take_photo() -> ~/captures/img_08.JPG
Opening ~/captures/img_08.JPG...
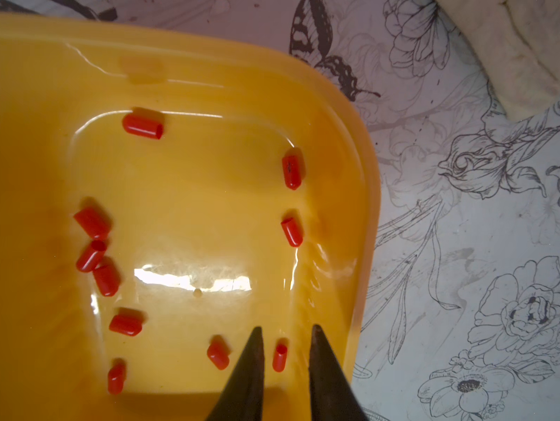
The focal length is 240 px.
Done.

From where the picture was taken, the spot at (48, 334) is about 13.4 cm away.
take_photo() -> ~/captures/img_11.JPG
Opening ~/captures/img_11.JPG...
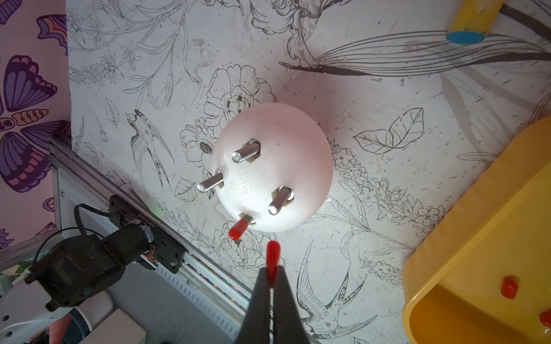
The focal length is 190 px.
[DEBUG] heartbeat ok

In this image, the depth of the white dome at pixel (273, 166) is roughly 14.0 cm.
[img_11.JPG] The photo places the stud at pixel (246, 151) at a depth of 13.5 cm.
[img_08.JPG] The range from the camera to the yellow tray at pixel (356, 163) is 8.4 cm.
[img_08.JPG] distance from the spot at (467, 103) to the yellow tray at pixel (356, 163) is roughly 12.5 cm
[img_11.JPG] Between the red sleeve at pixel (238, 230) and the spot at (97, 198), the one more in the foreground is the red sleeve at pixel (238, 230).
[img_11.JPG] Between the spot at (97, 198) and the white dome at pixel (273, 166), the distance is 50.3 cm.
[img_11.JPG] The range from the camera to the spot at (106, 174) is 41.1 cm.
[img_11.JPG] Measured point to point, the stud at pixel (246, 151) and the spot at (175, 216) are 30.0 cm apart.
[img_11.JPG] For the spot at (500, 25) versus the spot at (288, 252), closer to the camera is the spot at (500, 25).
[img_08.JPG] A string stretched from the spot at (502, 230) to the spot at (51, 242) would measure 30.0 cm.
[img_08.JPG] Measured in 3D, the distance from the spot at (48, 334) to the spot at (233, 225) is 11.4 cm.
